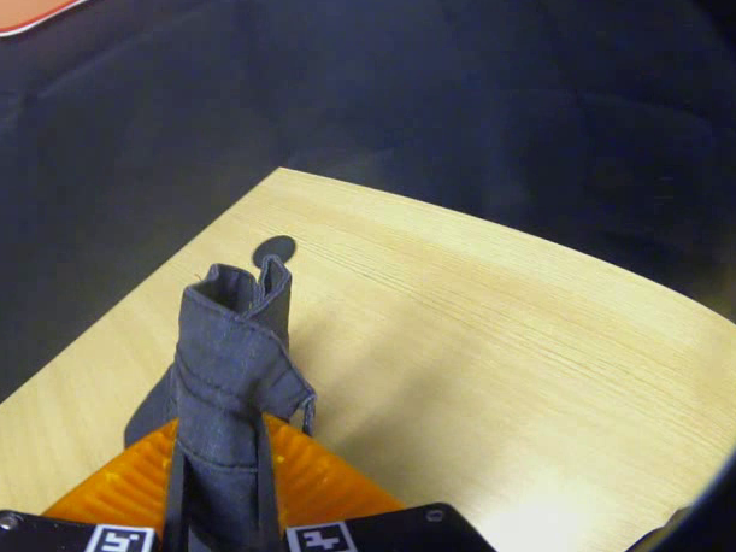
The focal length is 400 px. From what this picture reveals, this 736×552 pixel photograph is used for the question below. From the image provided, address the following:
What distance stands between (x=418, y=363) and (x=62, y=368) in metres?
0.420

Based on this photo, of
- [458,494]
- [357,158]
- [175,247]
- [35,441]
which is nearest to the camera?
[458,494]

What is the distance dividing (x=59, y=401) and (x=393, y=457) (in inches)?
14.86

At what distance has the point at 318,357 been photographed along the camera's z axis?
29.1cm

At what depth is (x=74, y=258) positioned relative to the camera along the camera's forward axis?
342 millimetres

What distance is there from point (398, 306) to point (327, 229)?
141mm

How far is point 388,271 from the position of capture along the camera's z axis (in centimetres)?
34.2

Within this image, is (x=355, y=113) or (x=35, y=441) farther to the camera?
(x=355, y=113)

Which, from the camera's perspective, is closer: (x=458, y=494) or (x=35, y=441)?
(x=458, y=494)

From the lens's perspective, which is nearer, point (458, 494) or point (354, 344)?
point (458, 494)

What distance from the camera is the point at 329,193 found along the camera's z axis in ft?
1.484

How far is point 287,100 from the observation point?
463mm

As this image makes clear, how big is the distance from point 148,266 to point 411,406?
0.371 m

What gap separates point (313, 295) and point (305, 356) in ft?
0.223

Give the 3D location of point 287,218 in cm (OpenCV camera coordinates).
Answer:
(-9.1, -7.5, 43.3)

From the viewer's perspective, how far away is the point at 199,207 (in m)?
0.441

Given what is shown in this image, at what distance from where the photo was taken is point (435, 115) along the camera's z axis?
0.632 m

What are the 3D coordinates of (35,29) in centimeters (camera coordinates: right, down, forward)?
(-27.9, -27.9, 18.9)

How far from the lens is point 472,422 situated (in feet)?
0.747

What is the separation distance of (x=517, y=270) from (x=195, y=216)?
377 millimetres

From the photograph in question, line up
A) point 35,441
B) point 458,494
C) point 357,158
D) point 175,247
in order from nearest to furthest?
point 458,494 < point 35,441 < point 175,247 < point 357,158

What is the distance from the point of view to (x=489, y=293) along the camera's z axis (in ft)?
0.989

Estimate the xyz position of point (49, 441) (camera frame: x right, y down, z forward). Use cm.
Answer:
(-31.9, 22.1, 27.7)
